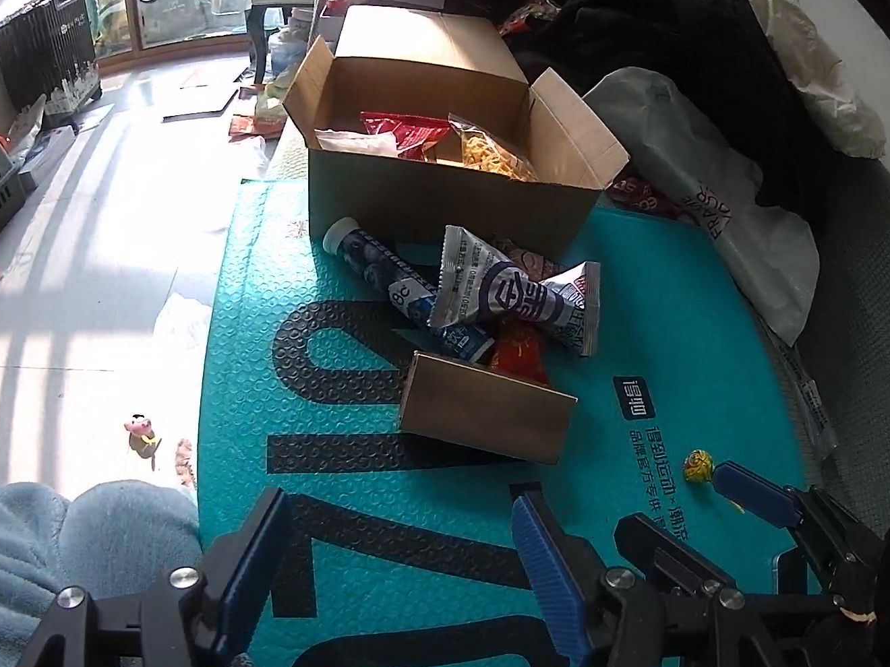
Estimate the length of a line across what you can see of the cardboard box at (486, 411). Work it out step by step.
Physical span ≈ 4.4 cm
Opposite edges: (477, 448), (496, 372)
Span in the image = √((496 − 477)² + (448 − 372)²) = 78 px
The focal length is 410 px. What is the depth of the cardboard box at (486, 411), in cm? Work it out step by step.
Depth = focal length × physical span ÷ span in the image = 410 × 4.4 ÷ 78 = 23.1 cm
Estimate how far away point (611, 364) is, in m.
0.309
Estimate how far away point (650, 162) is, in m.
0.394
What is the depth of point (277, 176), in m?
0.390
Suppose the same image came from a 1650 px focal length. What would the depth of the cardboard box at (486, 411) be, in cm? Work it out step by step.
Depth = focal length × physical span ÷ span in the image = 1650 × 4.4 ÷ 78 = 93.1 cm
